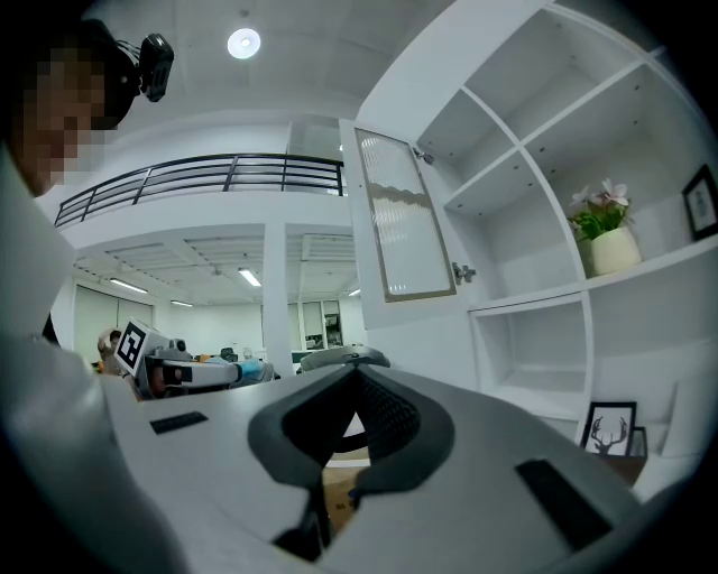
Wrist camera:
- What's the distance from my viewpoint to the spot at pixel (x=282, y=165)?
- ~2.03m.
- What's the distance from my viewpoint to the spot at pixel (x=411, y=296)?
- ~0.35m.
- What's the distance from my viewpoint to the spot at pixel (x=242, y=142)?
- ~2.13m.
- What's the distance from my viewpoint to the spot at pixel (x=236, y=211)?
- ~1.52m.
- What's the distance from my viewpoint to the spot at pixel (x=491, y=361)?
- ~0.39m.
